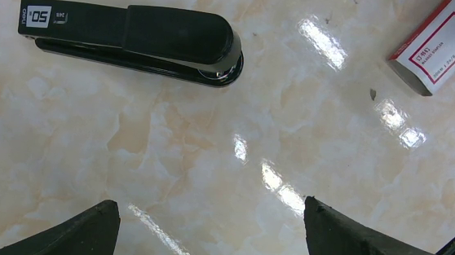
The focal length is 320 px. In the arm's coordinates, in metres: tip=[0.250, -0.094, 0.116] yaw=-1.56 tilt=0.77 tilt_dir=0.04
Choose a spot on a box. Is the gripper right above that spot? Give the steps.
Box: pixel (430, 56)
Going straight down, the gripper lands at: (215, 178)
Offset right in the picture ~ 0.151 m
Offset up in the picture ~ 0.086 m
Picture right, in the arm's axes = (cos(yaw), sin(yaw)) = (cos(-1.56), sin(-1.56)) = (0.011, -1.000)
Picture up, in the arm's axes = (-sin(yaw), cos(yaw)) = (1.000, 0.011)
Move = offset right * picture right + offset up * picture up = 0.151 * (0.011, -1.000) + 0.086 * (1.000, 0.011) = (0.088, -0.150) m
New position = tip + move = (0.250, -0.094) + (0.088, -0.150) = (0.338, -0.244) m
Distance to move = sqrt(0.088**2 + (-0.150)**2) = 0.174 m
Lined up (within 0.02 m)? 0.174 >= 0.02, so no
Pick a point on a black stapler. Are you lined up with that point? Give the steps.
Black stapler: pixel (191, 46)
Going straight down, the gripper lands at: (215, 178)
Offset right in the picture ~ -0.010 m
Offset up in the picture ~ 0.081 m
Picture right, in the arm's axes = (cos(yaw), sin(yaw)) = (cos(-1.56), sin(-1.56)) = (0.011, -1.000)
Picture up, in the arm's axes = (-sin(yaw), cos(yaw)) = (1.000, 0.011)
Move = offset right * picture right + offset up * picture up = -0.010 * (0.011, -1.000) + 0.081 * (1.000, 0.011) = (0.081, 0.011) m
New position = tip + move = (0.250, -0.094) + (0.081, 0.011) = (0.331, -0.083) m
Distance to move = sqrt(0.081**2 + 0.011**2) = 0.082 m
Lined up (within 0.02 m)? 0.082 >= 0.02, so no
